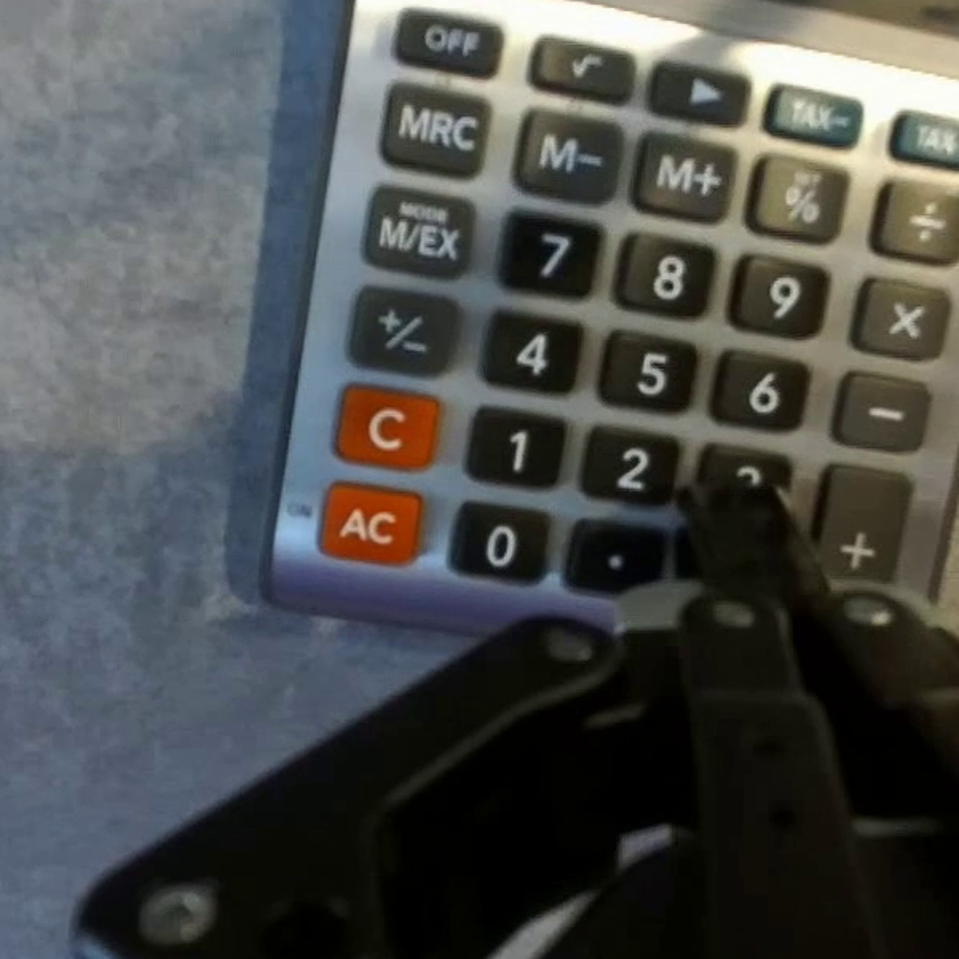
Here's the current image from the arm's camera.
Along the image's vertical axis, the calculator is displaced from the grey key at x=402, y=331 in this direction: up.
If the grey key were picked up and set down at the calculator, it would have traveled across the image to the right.
